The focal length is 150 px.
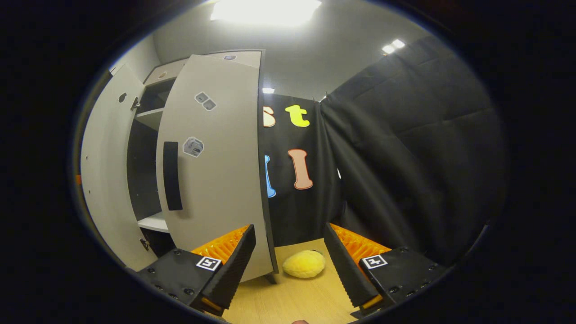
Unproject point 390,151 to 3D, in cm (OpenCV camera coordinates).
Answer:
(60.9, -9.1, 68.3)

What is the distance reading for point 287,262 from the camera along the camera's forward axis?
1.578ft

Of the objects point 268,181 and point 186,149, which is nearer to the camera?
point 186,149

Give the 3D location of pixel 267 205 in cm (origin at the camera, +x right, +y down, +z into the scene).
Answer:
(-5.4, 12.4, 36.8)

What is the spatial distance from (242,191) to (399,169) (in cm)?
79.8

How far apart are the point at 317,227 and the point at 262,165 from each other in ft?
2.781

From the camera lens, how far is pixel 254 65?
414mm

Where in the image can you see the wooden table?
(297, 299)

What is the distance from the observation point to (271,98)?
115.1 cm

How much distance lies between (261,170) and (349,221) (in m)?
0.898

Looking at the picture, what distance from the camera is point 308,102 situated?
4.271 feet

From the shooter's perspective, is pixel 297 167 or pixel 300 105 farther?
pixel 300 105

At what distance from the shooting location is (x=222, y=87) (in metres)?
0.357

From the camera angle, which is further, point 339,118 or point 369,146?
point 339,118

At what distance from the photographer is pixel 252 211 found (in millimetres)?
354

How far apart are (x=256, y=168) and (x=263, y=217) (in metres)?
0.151

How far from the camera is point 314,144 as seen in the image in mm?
1140

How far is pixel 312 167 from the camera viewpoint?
1059 mm
